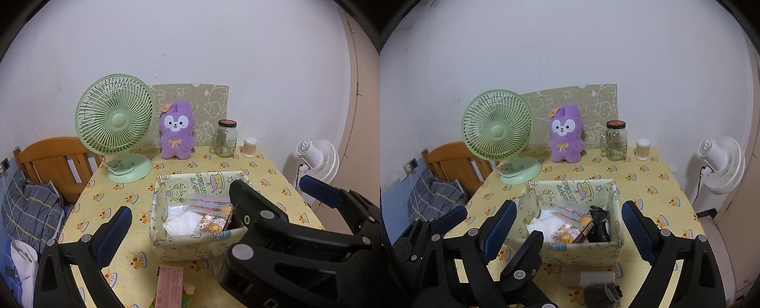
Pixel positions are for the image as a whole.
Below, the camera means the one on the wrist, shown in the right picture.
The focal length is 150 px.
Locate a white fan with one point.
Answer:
(722, 163)

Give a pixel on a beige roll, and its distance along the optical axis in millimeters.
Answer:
(587, 278), 194 millimeters

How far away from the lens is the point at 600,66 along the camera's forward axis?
47.1 cm

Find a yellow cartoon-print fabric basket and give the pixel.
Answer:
(582,252)

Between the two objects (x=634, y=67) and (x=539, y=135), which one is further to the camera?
(x=539, y=135)

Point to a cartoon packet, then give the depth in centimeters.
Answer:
(570,233), 24.0 centimeters

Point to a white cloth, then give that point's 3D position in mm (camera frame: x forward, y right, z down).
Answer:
[545,223], at (286, -48, 128)

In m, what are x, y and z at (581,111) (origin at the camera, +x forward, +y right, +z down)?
(0.576, 0.053, -0.211)

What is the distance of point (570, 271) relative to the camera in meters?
0.220

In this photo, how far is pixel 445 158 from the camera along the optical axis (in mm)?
781

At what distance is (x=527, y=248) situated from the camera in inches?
3.22

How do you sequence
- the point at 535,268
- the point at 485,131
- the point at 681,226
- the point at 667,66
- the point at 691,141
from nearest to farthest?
the point at 535,268 < the point at 681,226 < the point at 485,131 < the point at 667,66 < the point at 691,141

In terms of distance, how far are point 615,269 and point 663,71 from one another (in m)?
0.690

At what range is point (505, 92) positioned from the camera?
33.0 cm

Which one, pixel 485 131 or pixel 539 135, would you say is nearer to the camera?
pixel 485 131

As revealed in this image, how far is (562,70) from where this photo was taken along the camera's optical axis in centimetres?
49.6

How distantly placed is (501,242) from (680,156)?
82.7 cm

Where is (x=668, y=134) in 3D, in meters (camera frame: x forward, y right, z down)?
(0.563, 0.471, -0.129)

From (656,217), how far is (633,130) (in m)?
0.407

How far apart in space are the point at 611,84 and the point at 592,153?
0.301m

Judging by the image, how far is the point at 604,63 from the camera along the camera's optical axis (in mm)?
458

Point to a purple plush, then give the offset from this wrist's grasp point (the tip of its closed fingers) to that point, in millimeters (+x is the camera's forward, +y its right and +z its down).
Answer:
[567, 133], offset (402, -9, -142)

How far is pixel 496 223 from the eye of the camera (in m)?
0.080
